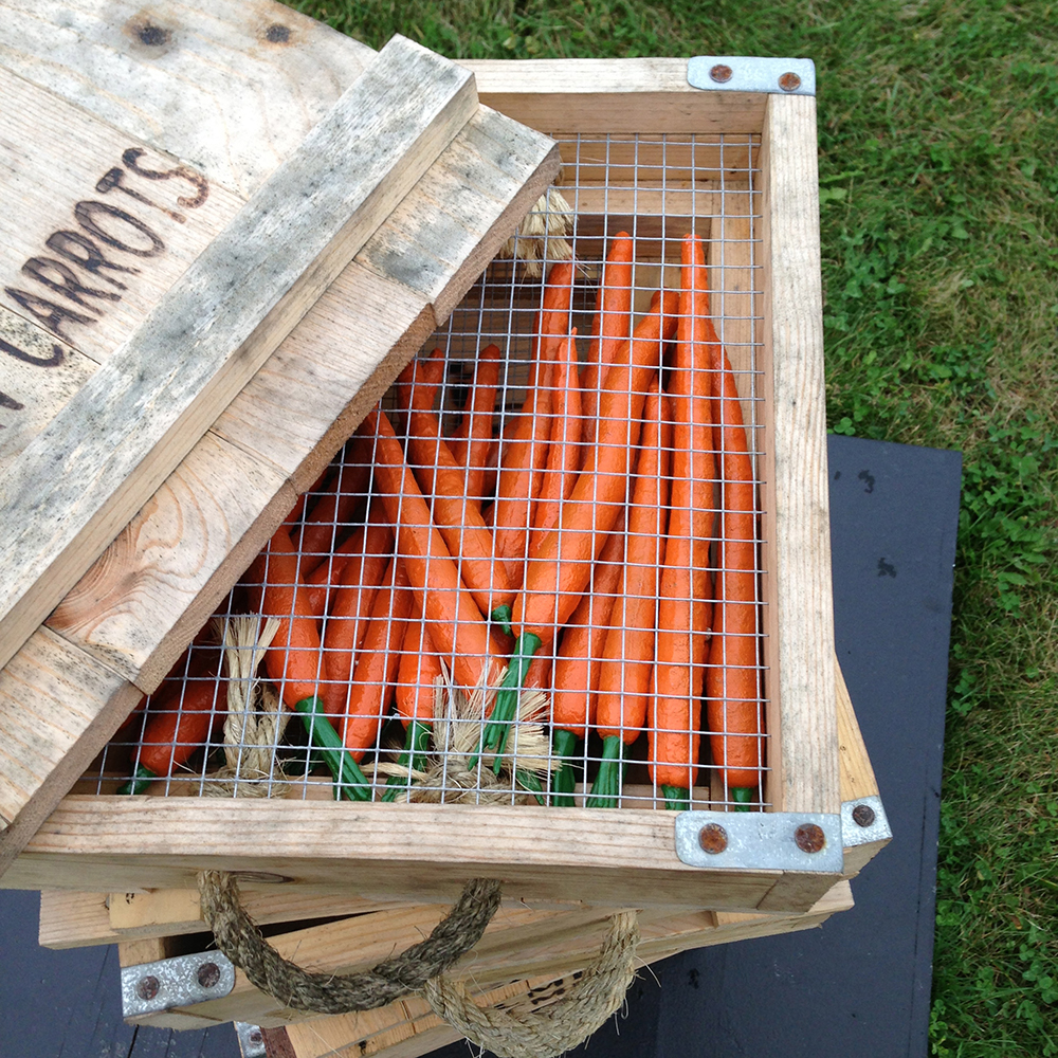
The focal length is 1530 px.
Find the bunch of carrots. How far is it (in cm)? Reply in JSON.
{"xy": [539, 554], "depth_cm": 63.0}
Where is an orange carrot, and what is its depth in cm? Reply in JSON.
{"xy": [686, 548], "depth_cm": 62.1}
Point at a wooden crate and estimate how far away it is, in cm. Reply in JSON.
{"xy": [389, 930], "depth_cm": 67.8}
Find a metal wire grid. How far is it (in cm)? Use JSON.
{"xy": [350, 505], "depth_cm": 66.4}
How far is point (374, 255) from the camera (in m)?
0.58
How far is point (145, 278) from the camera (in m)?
0.57
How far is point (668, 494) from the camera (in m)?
0.65
